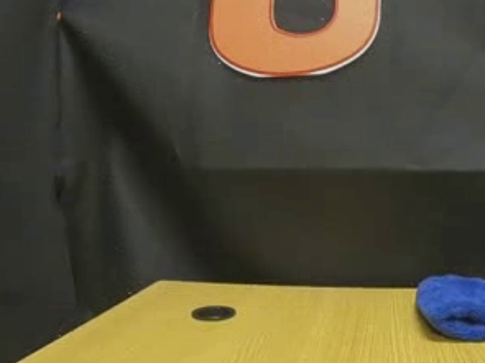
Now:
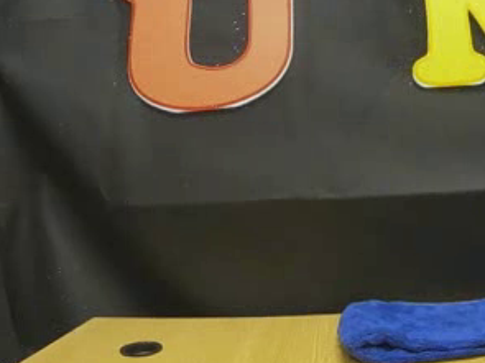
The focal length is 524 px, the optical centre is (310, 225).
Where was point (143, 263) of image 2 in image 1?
[218, 226]
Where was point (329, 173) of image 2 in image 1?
[414, 146]
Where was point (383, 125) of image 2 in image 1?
[468, 102]
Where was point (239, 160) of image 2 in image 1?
[322, 128]
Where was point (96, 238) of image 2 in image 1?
[168, 202]
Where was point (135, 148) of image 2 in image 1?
[214, 111]
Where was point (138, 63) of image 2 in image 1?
[220, 27]
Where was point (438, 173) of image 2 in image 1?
out of view
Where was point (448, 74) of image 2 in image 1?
out of view
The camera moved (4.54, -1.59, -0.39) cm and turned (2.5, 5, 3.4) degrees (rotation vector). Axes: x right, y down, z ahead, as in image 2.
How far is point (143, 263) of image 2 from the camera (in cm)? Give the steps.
In image 1: (218, 226)
Lens distortion: too large to triangulate
Depth by eye ~ 74.7 cm
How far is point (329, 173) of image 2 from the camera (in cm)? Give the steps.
In image 1: (414, 146)
Lens distortion: too large to triangulate
Depth by eye ~ 68.6 cm
